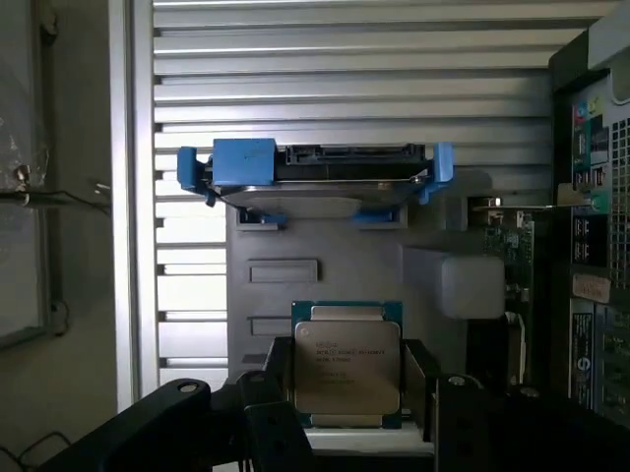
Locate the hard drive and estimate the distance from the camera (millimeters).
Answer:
(315,177), 167 millimeters

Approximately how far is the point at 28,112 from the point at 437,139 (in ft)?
3.815

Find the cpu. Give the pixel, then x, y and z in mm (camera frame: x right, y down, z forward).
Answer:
(346, 367), at (11, 44, 134)

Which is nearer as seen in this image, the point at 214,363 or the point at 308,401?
the point at 308,401

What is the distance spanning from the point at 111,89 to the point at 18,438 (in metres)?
1.351

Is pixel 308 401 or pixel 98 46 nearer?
pixel 308 401

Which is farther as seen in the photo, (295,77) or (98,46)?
(98,46)

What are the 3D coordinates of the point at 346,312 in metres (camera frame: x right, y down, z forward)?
(0.012, 0.027, 0.146)

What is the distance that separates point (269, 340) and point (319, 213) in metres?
0.112

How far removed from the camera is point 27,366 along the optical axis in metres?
1.172

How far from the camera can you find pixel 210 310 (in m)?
0.326

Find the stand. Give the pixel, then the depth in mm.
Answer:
(325, 241), 315 mm

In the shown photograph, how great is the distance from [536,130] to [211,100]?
27.1cm

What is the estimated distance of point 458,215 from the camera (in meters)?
0.283

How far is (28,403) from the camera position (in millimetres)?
1175

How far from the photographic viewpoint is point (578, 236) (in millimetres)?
292

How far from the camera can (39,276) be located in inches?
41.95

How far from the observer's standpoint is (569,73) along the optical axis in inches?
11.06

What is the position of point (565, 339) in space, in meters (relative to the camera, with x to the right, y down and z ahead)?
(0.198, 0.078, 0.302)

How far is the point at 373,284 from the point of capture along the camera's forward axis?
314 millimetres
